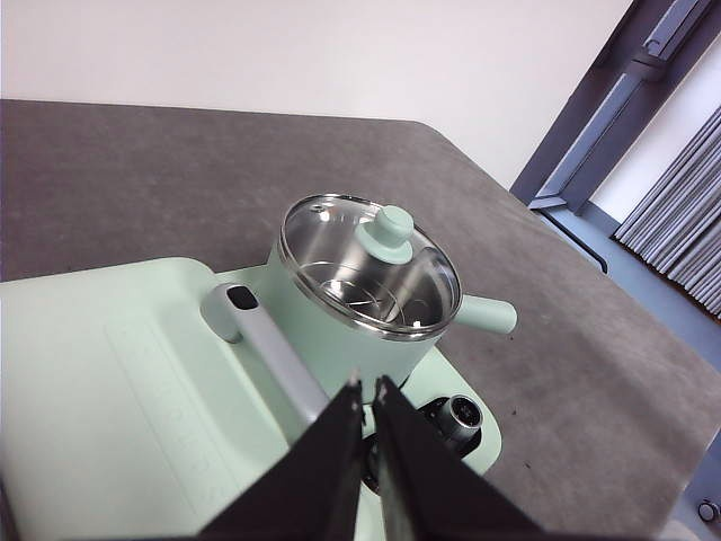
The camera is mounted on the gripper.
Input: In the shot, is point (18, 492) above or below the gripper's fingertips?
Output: Below
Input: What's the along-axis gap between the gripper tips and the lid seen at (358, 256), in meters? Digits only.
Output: 0.272
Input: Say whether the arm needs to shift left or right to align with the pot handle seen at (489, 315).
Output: right
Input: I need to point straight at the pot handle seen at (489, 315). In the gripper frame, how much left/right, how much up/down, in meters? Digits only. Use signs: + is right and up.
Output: [0.110, -0.132]
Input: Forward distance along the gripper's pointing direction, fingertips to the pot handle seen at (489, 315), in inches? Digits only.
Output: 12.7
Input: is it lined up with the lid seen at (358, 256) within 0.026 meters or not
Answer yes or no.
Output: No
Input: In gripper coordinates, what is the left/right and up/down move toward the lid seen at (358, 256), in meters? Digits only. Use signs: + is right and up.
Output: [-0.009, -0.058]
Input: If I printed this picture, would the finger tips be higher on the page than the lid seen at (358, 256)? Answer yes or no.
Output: No
